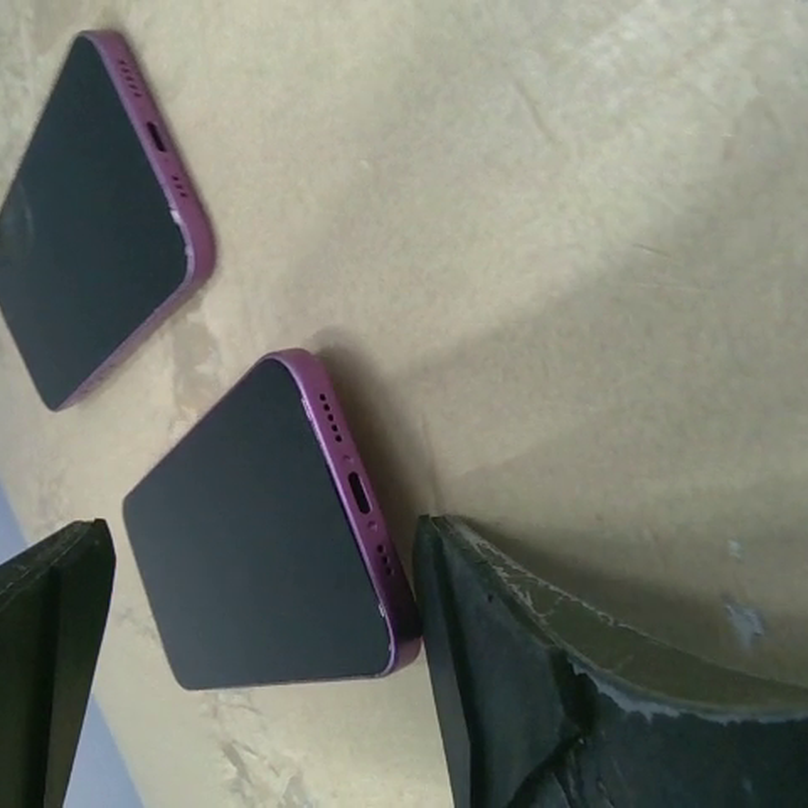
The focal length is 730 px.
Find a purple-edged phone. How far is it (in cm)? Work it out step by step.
Position in the image: (265, 554)
Endpoints: (211, 409), (309, 681)
Size in pixels = sqrt((309 - 211)**2 + (681 - 409)**2) = 289 px
True size ~ 7.2 cm
Depth = focal length * true size / size in pixels = 730 * 7.2 / 289 = 18.2 cm
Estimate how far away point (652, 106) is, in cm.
9.3
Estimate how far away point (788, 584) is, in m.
0.10
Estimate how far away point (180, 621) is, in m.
0.24
